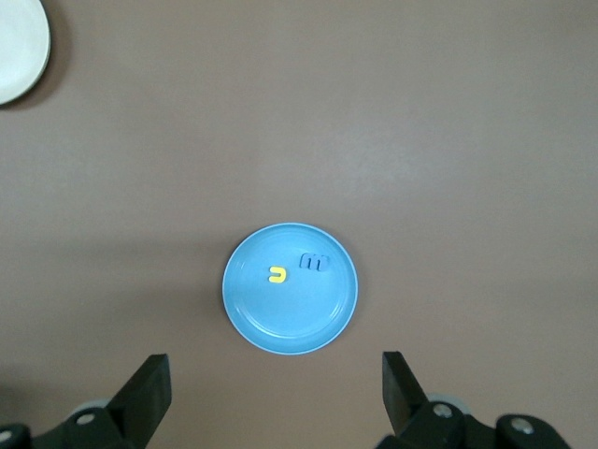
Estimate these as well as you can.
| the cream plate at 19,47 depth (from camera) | 52cm |
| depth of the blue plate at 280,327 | 55cm |
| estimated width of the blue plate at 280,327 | 20cm |
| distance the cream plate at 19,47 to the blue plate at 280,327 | 56cm |
